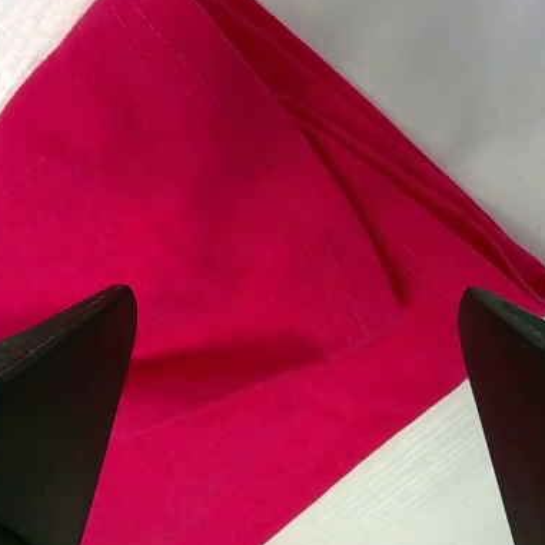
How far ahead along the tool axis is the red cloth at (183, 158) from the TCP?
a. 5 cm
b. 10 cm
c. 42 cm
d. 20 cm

a. 5 cm

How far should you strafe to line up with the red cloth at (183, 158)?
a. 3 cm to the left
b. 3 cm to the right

a. 3 cm to the left

